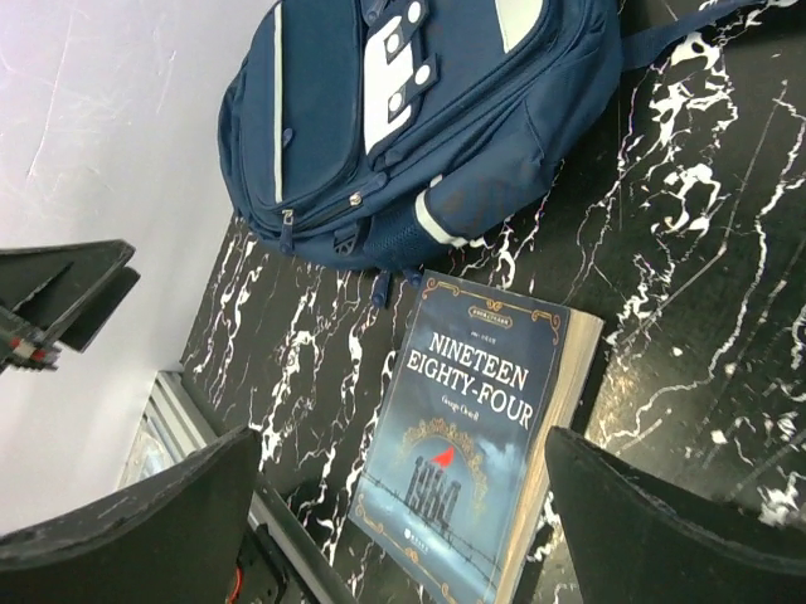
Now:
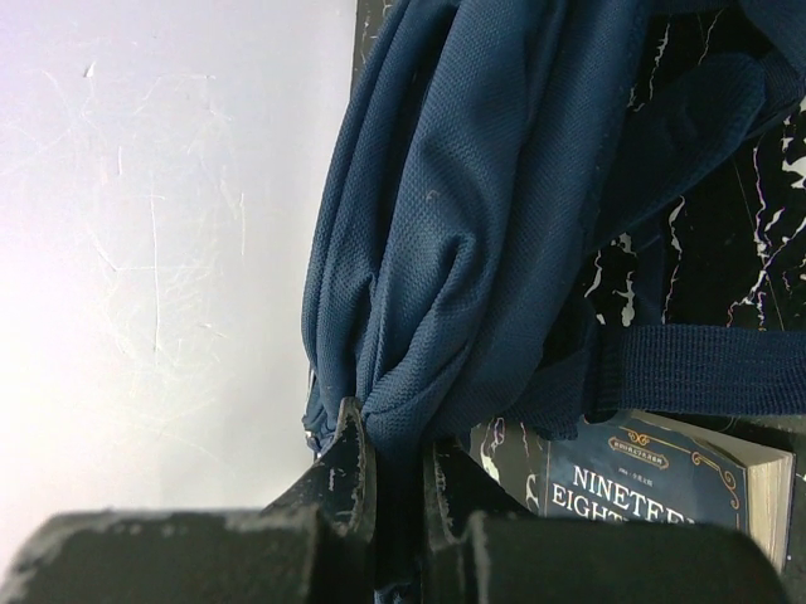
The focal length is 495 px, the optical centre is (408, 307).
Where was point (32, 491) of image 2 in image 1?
out of view
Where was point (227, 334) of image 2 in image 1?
[101, 165]
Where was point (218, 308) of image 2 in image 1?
[98, 133]
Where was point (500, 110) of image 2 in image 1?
out of view
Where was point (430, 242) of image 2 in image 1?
out of view
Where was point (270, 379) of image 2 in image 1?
[136, 232]
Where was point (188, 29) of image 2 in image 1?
out of view
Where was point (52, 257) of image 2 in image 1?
out of view
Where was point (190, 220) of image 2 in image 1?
[91, 21]
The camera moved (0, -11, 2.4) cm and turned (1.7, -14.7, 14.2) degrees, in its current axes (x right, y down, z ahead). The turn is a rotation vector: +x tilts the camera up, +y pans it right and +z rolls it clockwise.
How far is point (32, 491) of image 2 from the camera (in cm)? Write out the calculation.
Same point in image 1: out of view, so can't triangulate
Depth ≈ 57.2 cm
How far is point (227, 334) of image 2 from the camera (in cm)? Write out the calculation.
Same point in image 1: (101, 165)
Lens distortion: small
Without the rotation = (101, 165) rotated by (-1.7, 14.7, -14.2) degrees = (236, 251)
Parallax in y = 251 - 334 = -83 px
Pixels from centre = 251 - 307 = -56 px
Depth = (focal length * move down - pixels from centre * move ahead) / parallax = (495 * (-11) - (-56) * 2.4) / (-83) = (-5445 - (-134.4)) / (-83) = -5310.6 / (-83) = 64.0 cm
